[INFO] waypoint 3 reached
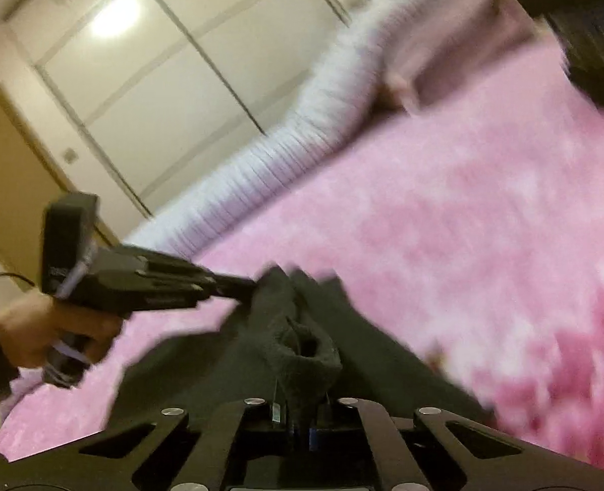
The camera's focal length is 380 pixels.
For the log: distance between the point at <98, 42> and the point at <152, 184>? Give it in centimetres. As the crow flies, the point at <98, 42> to the point at <152, 184> is 94.7 centimetres.
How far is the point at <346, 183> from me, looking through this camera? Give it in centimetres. The point at <346, 183> is at a depth of 65.0 centimetres.
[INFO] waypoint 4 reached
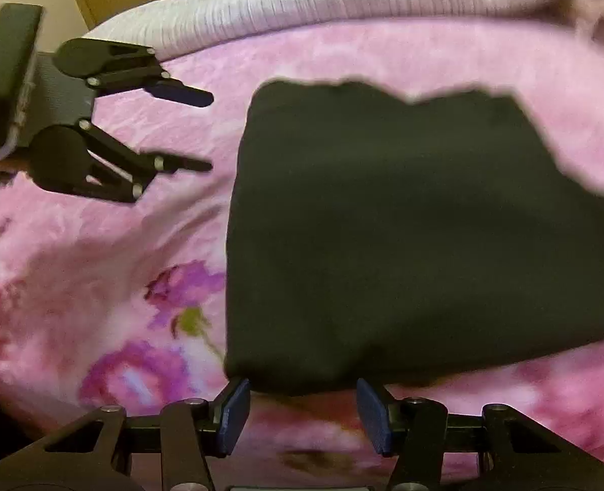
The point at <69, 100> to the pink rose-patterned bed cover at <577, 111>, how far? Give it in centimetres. A string stretched from the point at <69, 100> to the pink rose-patterned bed cover at <577, 111> would measure 47.6 centimetres.
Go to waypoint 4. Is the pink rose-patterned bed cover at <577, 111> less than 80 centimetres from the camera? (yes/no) yes
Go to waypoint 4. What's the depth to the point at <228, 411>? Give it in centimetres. In camera coordinates, the point at <228, 411> has a depth of 9.0 centimetres.
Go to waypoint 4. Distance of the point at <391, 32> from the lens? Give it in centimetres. From the lens, the point at <391, 32> is about 59.7 centimetres away.
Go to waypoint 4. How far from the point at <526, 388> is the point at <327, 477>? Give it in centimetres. The segment joining the point at <327, 477> and the point at <526, 388> has a length of 10.4 centimetres.
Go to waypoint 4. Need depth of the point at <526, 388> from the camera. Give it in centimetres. The point at <526, 388> appears at a camera distance of 14.8 centimetres.
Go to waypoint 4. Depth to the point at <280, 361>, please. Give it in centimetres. The image puts the point at <280, 361> at a depth of 15.5 centimetres.
